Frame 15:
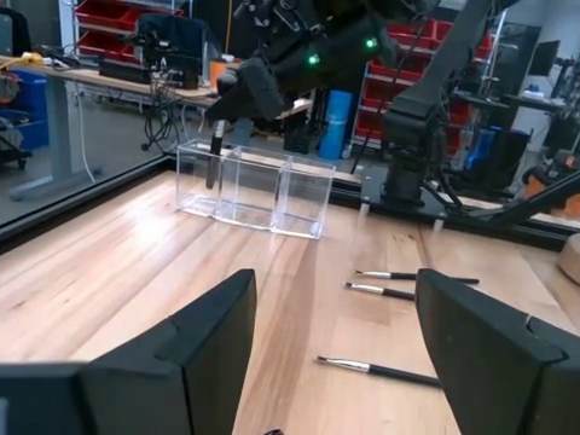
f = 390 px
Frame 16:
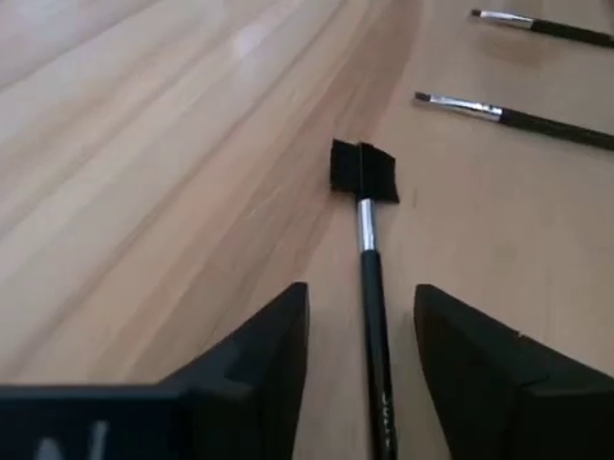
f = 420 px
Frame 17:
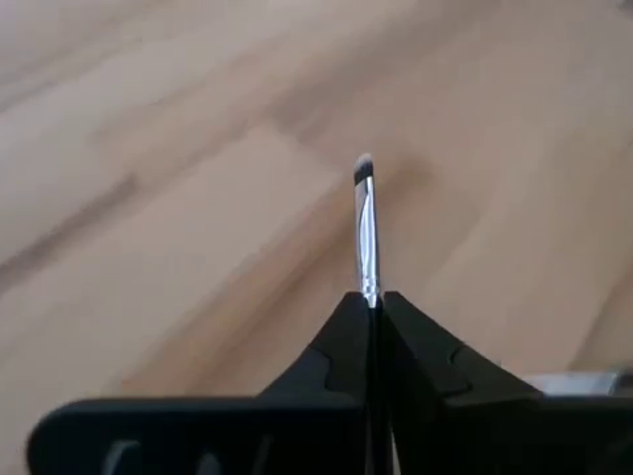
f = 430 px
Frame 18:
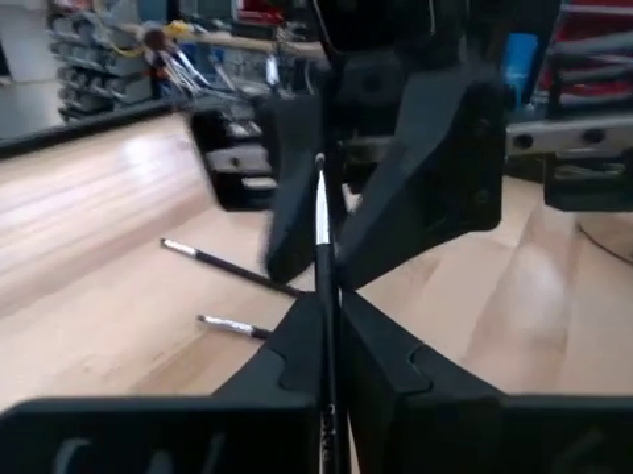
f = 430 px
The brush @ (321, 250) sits 112 mm from the camera.
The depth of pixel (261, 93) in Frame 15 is 363 mm.
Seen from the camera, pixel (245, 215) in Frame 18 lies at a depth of 388 mm.
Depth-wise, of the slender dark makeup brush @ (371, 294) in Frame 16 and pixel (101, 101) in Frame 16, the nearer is the slender dark makeup brush @ (371, 294) in Frame 16.
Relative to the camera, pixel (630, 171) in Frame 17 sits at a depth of 157 mm.
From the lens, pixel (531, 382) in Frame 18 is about 239 mm away.
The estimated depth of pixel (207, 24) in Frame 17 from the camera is 193 mm.
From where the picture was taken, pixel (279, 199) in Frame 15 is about 456 mm away.
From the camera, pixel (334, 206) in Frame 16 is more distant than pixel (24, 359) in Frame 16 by 38 mm.
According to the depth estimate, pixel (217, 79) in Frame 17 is 174 mm from the camera.
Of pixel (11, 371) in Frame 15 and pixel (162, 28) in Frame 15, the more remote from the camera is pixel (162, 28) in Frame 15.
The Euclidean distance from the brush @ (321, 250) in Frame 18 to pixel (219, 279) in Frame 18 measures 204 mm.
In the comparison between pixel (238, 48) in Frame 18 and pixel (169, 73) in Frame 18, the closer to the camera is pixel (169, 73) in Frame 18.
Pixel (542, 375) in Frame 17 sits 116 mm from the camera.
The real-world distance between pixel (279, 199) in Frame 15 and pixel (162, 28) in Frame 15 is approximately 2394 mm.
